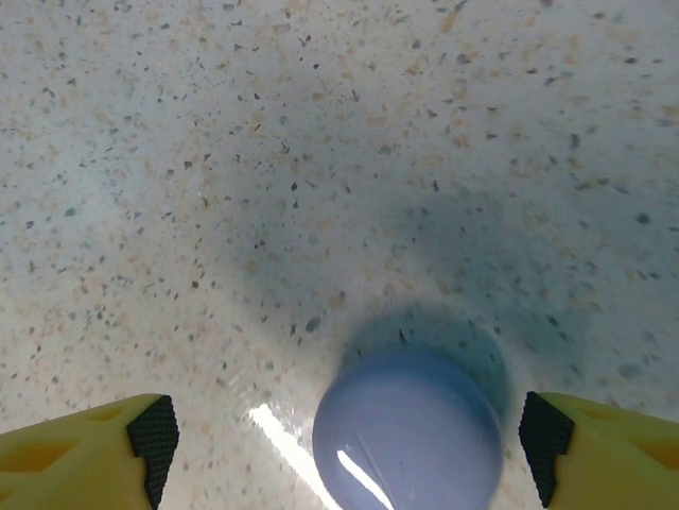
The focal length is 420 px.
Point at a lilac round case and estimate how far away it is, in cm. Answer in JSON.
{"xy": [408, 436], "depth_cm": 10.1}
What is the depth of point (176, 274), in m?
0.136
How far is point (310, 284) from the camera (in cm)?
12.5
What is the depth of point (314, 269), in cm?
12.4
